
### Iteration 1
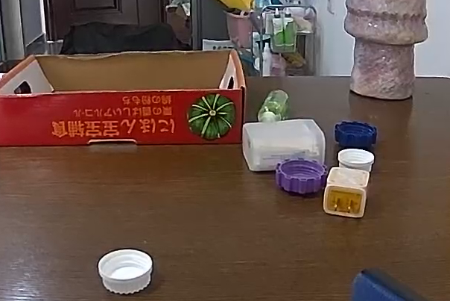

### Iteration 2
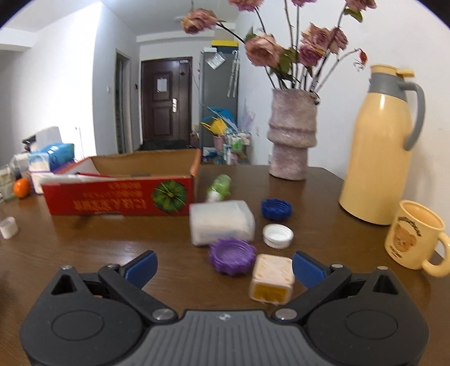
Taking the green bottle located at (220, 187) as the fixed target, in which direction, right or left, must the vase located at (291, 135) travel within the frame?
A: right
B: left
B: left
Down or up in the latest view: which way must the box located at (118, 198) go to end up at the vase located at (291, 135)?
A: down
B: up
B: up
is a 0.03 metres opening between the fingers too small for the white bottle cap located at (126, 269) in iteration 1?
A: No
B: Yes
B: Yes
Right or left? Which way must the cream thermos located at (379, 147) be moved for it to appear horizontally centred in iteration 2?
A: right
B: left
B: left
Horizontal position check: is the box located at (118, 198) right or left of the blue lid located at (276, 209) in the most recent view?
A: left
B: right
A: left
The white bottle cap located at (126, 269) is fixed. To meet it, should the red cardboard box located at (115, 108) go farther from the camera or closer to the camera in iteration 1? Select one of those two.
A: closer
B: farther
A: closer
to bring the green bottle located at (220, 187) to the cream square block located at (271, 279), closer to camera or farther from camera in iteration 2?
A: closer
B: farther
A: closer
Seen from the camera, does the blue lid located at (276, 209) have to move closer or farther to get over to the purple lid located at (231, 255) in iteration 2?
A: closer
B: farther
A: closer
